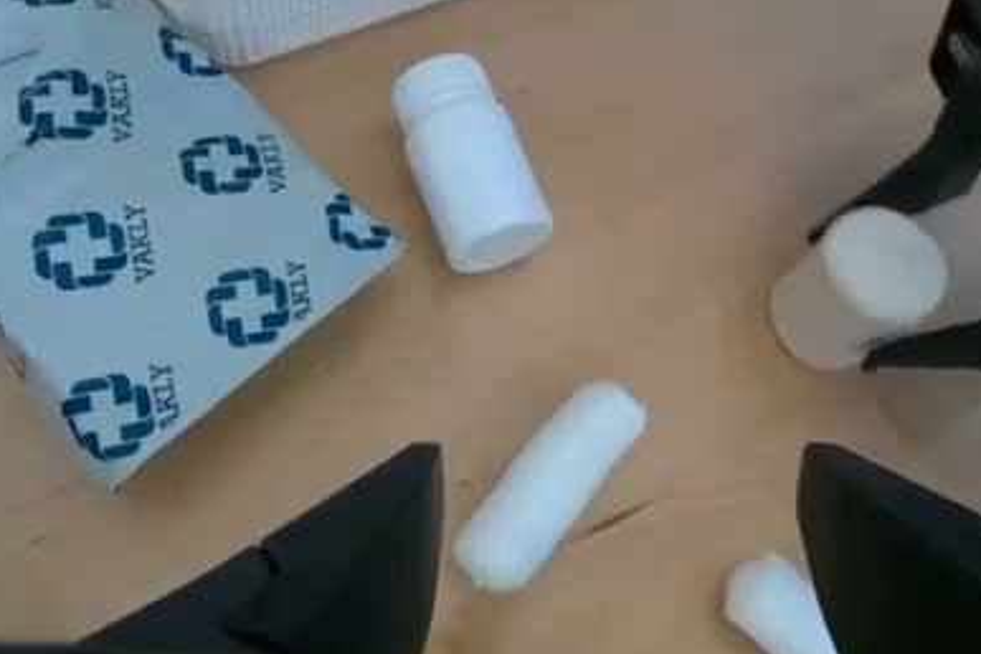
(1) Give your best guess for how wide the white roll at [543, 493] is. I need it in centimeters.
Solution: 2.8 centimeters
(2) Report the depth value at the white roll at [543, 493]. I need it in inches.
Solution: 10.4 inches
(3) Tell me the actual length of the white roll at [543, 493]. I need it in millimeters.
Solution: 81 millimeters
